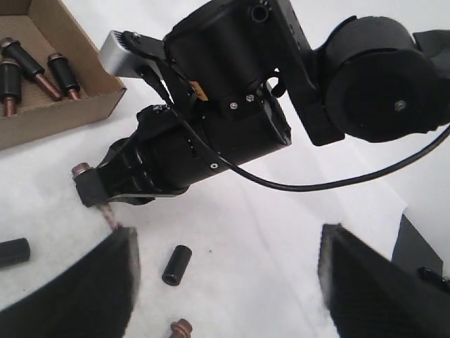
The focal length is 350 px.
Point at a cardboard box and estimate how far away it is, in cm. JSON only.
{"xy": [71, 105], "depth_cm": 30.4}
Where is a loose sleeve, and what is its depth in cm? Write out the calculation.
Location: (176, 265)
Opposite edges: (168, 285), (185, 246)
Size in the image = √((185 − 168)² + (285 − 246)²) = 43 px
Physical size ≈ 3.6 cm
Depth = focal length × physical size / size in the image = 350 × 3.6 / 43 = 29.3 cm
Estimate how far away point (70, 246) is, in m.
0.28
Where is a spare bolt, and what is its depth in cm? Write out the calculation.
Location: (181, 327)
Opposite edges: (171, 328), (192, 328)
Size in the image = 192 − 171 = 21 px
Physical size ≈ 1.7 cm
Depth = focal length × physical size / size in the image = 350 × 1.7 / 21 = 28.3 cm
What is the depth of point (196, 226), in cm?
35.5
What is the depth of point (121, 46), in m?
0.19
